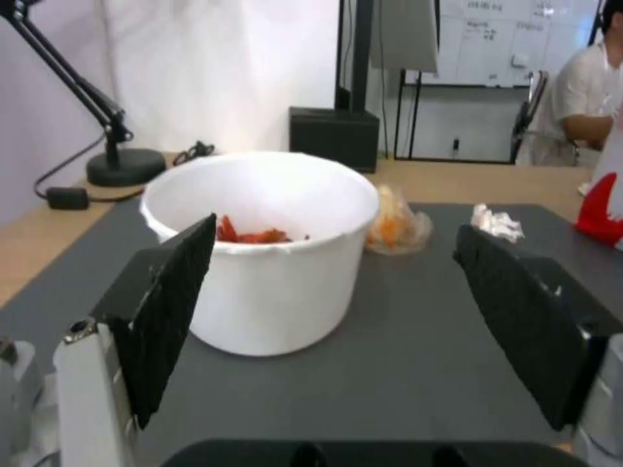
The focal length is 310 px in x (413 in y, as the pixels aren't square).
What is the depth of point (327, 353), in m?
0.29
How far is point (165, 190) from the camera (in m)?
0.33
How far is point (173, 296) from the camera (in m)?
0.09
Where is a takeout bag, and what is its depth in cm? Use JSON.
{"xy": [600, 221], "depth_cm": 48.0}
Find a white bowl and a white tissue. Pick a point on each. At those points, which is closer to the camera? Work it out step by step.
White bowl: at (271, 299), depth ≈ 24.6 cm
White tissue: at (498, 224), depth ≈ 47.0 cm
Depths: 24.6 < 47.0
Answer: white bowl
